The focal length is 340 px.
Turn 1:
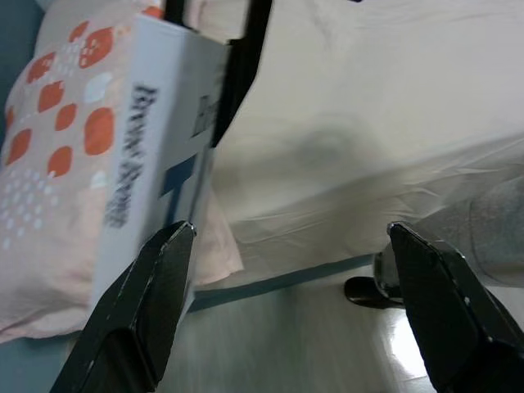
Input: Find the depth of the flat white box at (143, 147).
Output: approx. 9.5 cm
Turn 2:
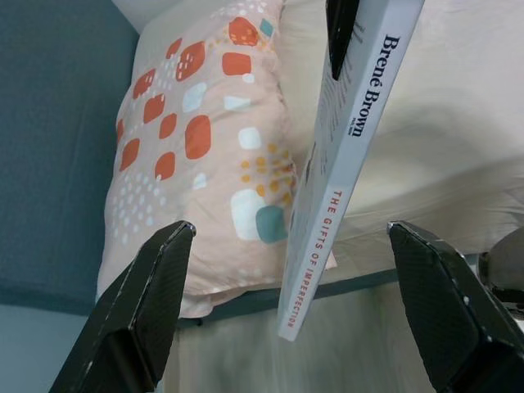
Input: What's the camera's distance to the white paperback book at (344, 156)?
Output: approx. 13.3 cm
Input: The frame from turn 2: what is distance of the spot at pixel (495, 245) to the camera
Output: approx. 48.5 cm
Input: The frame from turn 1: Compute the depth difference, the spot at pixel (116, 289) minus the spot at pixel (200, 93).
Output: approx. -4.5 cm
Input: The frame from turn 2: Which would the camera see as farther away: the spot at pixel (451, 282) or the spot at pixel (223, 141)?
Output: the spot at pixel (223, 141)
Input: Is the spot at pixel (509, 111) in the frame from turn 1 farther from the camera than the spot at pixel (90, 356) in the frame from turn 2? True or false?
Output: true
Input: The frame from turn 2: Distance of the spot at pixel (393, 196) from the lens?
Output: approx. 45.2 cm
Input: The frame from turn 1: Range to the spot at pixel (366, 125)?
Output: approx. 48.6 cm
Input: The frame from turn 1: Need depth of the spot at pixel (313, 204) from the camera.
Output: approx. 46.0 cm
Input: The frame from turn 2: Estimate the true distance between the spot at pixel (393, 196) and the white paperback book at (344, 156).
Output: approx. 35.0 cm
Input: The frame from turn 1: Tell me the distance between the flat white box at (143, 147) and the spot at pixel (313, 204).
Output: approx. 38.0 cm
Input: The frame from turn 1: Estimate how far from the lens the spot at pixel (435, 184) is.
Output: approx. 45.1 cm
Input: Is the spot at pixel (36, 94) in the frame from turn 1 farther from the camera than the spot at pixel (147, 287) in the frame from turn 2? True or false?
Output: true
